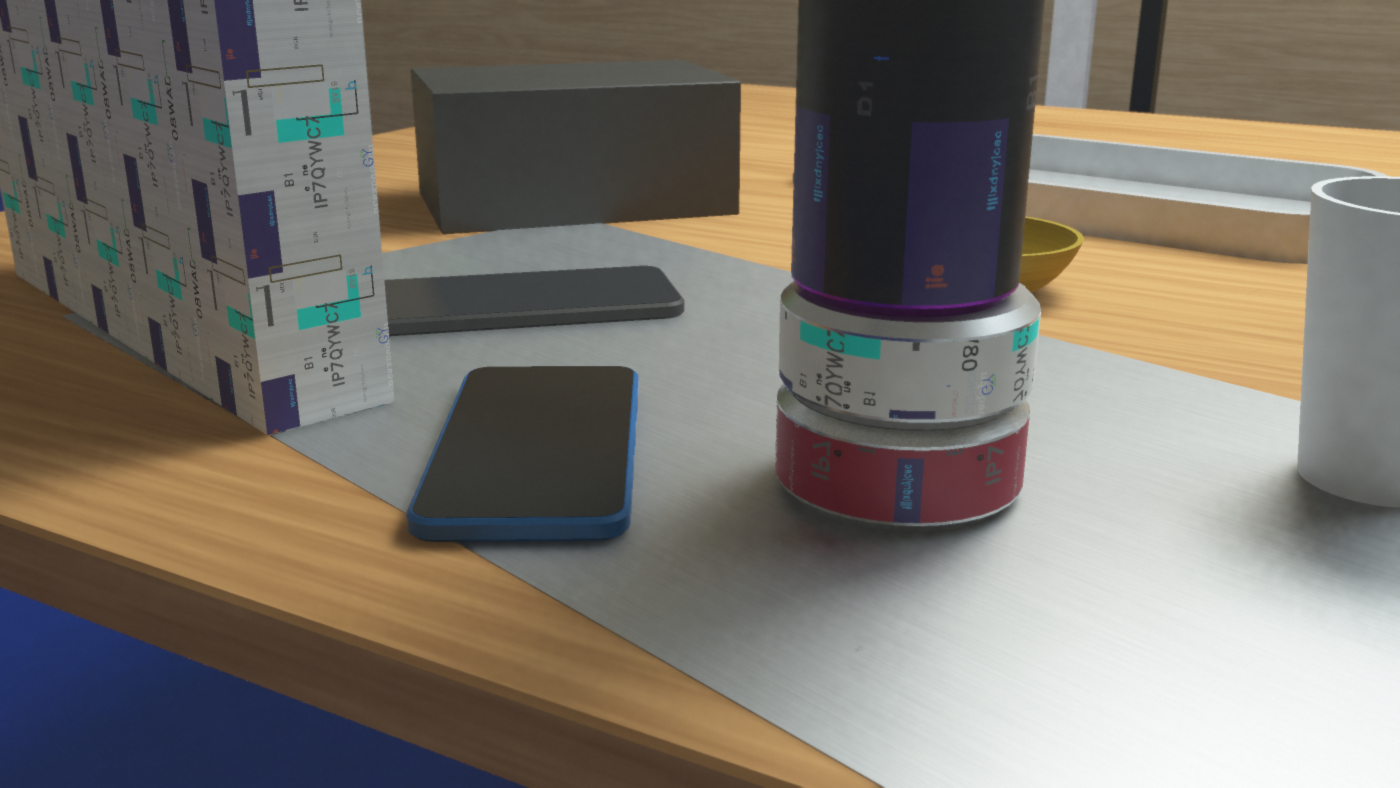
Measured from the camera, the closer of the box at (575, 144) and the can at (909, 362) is the can.
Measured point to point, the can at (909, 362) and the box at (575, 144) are 45 centimetres apart.
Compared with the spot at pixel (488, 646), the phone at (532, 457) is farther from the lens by 10 centimetres.
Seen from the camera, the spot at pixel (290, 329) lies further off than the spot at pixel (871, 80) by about 11 centimetres.
